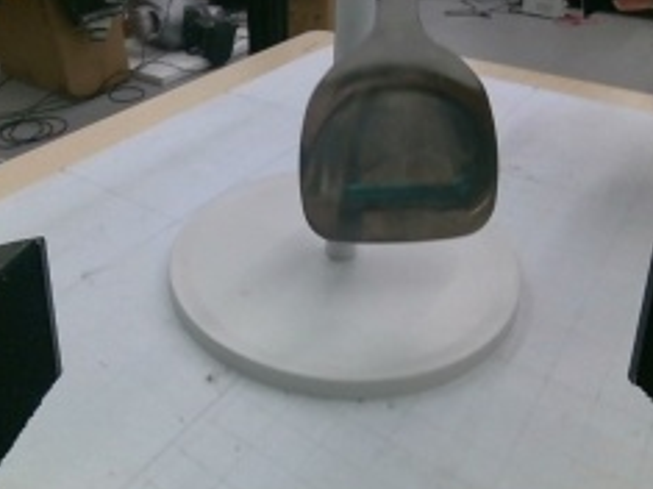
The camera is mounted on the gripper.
Depth reading at the spot at pixel column 448, row 229, in cm? A rough figure will do. Just the number.
Answer: 29
Does the spot at pixel column 359, row 259 appear deeper in the image than the spot at pixel column 415, row 487?
Answer: Yes.
Is it the spot at pixel column 382, row 293 or the spot at pixel column 143, row 476 that's farther from the camera?
Answer: spot at pixel column 382, row 293
